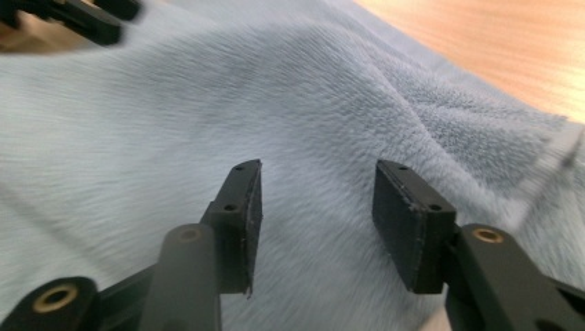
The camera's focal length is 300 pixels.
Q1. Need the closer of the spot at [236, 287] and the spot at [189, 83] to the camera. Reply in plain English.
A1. Looking at the spot at [236, 287] and the spot at [189, 83], the camera sits closer to the spot at [236, 287].

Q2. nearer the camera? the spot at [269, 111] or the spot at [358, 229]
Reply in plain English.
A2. When the spot at [269, 111] and the spot at [358, 229] are compared by distance to the camera, the closer is the spot at [358, 229].

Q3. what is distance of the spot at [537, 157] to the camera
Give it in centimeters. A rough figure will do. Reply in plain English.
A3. The estimated depth of the spot at [537, 157] from the camera is 12 cm.

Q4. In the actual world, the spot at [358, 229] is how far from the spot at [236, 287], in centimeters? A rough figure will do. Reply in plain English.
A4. A straight line from the spot at [358, 229] to the spot at [236, 287] would be 6 cm long.

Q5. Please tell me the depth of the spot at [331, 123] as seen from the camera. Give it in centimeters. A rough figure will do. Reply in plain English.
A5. Measured from the camera, the spot at [331, 123] is 17 cm away.

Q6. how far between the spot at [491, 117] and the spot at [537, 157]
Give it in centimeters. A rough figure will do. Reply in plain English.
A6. Measured point to point, the spot at [491, 117] and the spot at [537, 157] are 3 cm apart.

